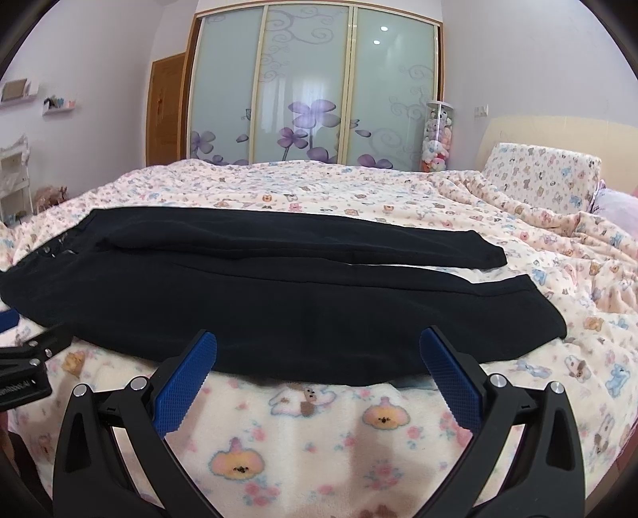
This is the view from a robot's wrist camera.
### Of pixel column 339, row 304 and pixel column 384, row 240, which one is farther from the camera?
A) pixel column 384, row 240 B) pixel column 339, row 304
A) pixel column 384, row 240

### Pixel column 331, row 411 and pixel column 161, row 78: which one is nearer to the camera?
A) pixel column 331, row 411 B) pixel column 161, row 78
A) pixel column 331, row 411

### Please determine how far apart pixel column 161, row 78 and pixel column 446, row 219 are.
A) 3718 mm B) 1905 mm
A) 3718 mm

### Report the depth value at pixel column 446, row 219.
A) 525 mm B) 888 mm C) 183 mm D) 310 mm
A) 525 mm

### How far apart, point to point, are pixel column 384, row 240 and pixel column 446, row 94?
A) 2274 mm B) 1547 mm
A) 2274 mm

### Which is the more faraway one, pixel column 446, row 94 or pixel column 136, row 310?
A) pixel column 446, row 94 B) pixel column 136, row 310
A) pixel column 446, row 94

